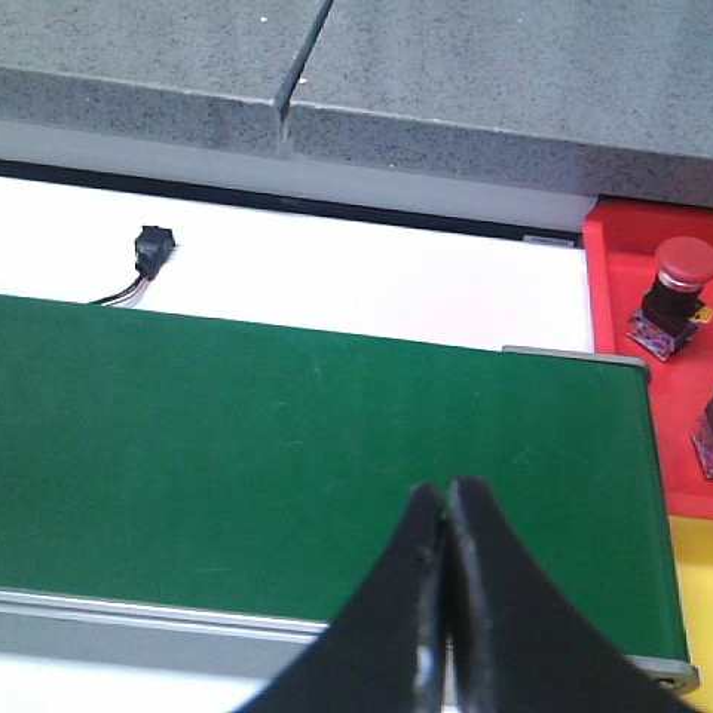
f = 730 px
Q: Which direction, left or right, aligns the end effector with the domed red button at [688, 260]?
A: For the domed red button at [688, 260], it's right.
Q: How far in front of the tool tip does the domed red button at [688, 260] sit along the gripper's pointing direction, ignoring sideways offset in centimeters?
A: 32 cm from the fingertips.
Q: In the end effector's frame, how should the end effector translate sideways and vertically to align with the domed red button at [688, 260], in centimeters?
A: Move the gripper 14 cm to the right and 4 cm down.
